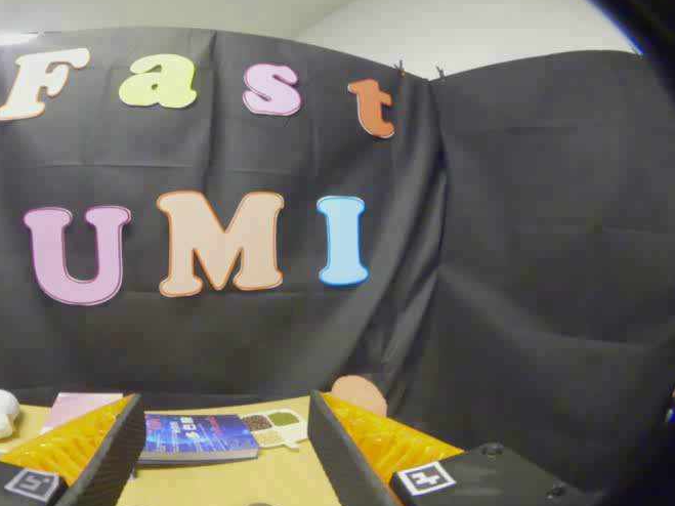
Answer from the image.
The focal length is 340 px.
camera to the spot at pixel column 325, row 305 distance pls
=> about 1035 mm
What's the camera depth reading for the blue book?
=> about 517 mm
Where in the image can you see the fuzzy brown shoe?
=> I don't see any fuzzy brown shoe in this image.
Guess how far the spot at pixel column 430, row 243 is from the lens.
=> about 1190 mm
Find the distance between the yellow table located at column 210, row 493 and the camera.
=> about 404 mm
